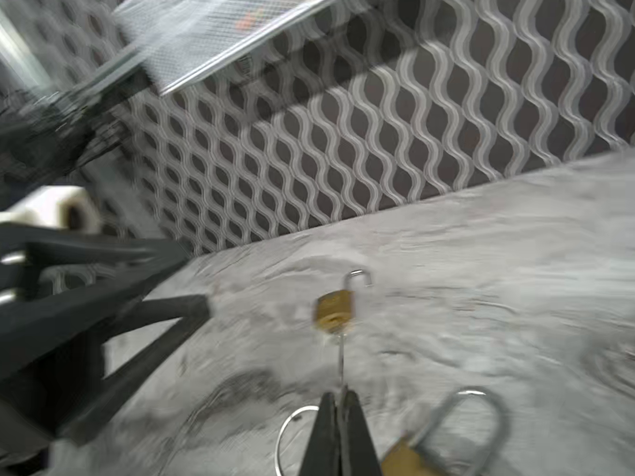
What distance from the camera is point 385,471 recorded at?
225mm

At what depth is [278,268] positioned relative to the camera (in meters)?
0.57

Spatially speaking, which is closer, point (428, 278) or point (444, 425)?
point (444, 425)

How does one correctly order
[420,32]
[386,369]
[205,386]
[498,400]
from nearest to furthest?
[498,400]
[386,369]
[205,386]
[420,32]

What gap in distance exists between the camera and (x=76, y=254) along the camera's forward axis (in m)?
0.15

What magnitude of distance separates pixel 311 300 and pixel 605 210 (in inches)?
14.48

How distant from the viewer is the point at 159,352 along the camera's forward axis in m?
0.17

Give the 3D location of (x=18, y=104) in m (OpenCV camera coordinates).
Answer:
(-0.585, -0.248, 0.657)

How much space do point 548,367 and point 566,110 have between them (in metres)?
0.38

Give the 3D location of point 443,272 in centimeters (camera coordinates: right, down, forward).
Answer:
(15.2, 3.9, 37.1)

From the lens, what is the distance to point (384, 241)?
482 millimetres

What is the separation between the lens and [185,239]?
841 mm

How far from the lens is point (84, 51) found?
641 mm

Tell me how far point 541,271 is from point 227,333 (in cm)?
41.0

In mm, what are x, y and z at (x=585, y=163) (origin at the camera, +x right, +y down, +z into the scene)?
(371, -97, 406)

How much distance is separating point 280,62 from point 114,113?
40.8 cm

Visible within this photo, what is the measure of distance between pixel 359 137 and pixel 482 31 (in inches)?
9.14

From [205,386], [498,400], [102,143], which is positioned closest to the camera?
[498,400]

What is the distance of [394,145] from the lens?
0.54 m

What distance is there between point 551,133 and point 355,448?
0.55 metres

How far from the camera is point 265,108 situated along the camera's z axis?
58.9cm

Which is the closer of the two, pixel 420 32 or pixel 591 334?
pixel 591 334
